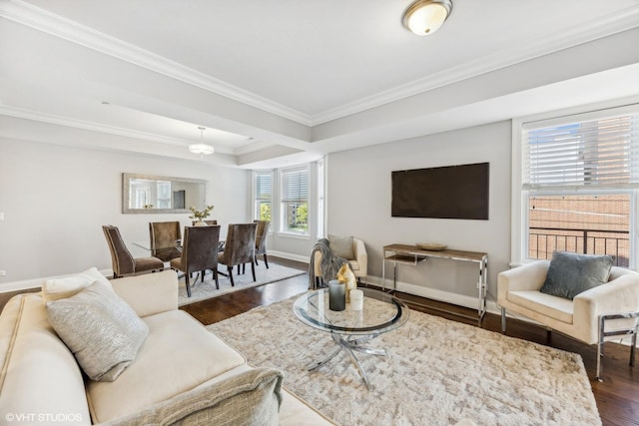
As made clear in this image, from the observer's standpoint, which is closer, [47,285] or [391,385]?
[47,285]

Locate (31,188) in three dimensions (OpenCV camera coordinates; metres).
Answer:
(-4.35, -0.38, 4.09)

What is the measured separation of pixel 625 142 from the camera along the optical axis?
2.57 m

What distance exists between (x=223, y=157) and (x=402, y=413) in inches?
230

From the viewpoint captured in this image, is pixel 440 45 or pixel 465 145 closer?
pixel 440 45

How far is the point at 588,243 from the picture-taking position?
285 centimetres

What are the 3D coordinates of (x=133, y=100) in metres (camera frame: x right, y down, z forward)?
(-1.75, -1.06, 2.55)

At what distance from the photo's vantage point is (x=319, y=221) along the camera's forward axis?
590 centimetres

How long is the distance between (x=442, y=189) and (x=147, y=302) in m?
3.46

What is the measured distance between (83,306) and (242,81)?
8.12 ft

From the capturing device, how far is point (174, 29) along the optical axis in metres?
2.11

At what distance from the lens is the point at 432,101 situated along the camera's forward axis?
2881mm

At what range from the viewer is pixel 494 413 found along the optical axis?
166cm

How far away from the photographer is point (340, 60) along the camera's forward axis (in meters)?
2.52

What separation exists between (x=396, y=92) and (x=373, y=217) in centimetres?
192

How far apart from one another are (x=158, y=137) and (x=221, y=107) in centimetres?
273

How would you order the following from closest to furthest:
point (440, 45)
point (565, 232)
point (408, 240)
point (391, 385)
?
1. point (391, 385)
2. point (440, 45)
3. point (565, 232)
4. point (408, 240)

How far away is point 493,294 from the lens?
3244mm

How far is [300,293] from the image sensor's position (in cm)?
388

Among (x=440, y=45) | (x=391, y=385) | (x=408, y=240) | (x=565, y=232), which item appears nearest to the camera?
(x=391, y=385)

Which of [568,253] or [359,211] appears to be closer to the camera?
[568,253]

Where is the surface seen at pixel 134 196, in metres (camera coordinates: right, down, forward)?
(-3.50, -0.32, 5.12)

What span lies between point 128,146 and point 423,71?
4787 mm
